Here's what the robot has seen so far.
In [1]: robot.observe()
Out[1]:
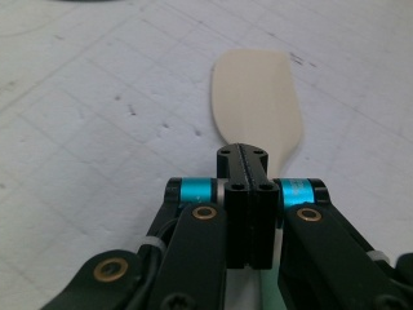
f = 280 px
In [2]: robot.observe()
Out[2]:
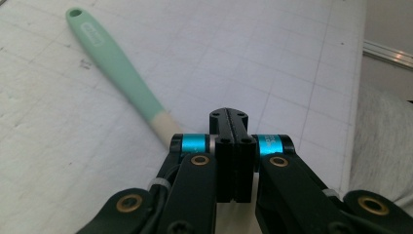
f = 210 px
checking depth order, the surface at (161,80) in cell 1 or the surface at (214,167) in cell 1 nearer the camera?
The surface at (214,167) in cell 1
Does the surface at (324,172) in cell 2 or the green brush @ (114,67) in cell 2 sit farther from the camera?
The green brush @ (114,67) in cell 2
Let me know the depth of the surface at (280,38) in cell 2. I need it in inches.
About 5.9 in
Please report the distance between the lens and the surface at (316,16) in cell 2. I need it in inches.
About 6.4 in
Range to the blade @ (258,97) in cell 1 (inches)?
About 5.4 in
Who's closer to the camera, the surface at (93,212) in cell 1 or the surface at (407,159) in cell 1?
The surface at (93,212) in cell 1
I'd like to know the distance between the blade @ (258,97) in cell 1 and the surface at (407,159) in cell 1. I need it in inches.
About 3.0 in
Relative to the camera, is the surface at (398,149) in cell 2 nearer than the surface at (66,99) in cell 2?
No
